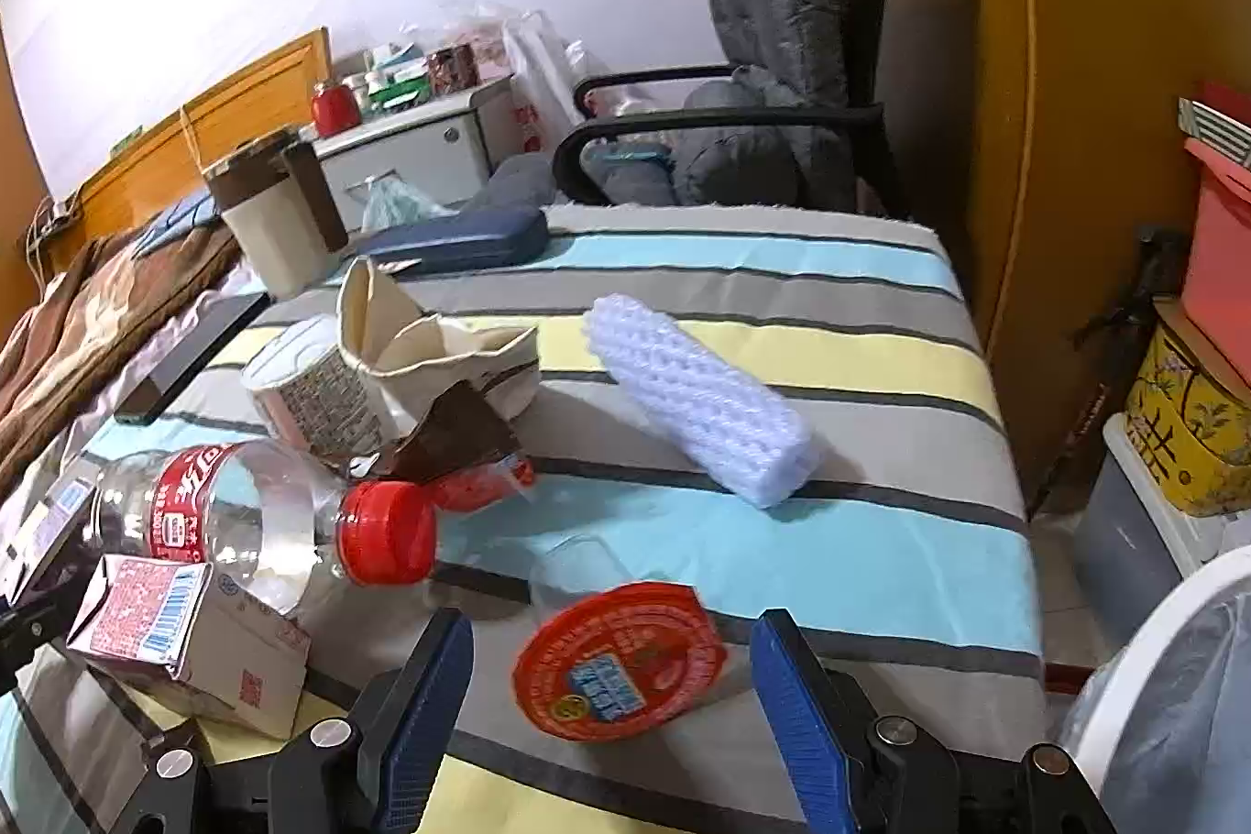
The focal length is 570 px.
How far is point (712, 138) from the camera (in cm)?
43.2
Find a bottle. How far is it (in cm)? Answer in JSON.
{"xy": [255, 508], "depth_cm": 14.7}
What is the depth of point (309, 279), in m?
0.397
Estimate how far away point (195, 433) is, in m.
0.281
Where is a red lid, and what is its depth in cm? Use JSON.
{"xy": [388, 521], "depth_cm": 14.4}
